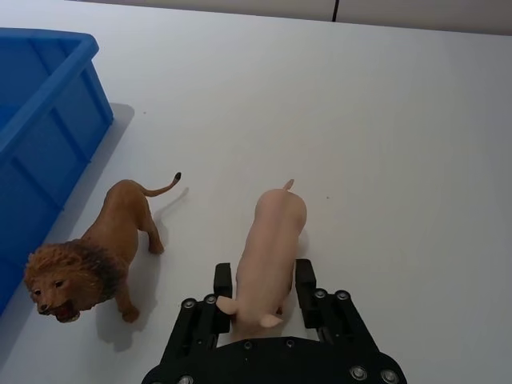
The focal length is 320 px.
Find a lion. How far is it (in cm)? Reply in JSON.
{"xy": [108, 244], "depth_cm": 15.5}
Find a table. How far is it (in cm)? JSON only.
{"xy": [400, 144], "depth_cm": 27.0}
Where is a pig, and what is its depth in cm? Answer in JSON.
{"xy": [274, 228], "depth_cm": 17.2}
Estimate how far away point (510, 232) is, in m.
0.220
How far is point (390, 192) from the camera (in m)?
0.240
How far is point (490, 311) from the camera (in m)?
0.187
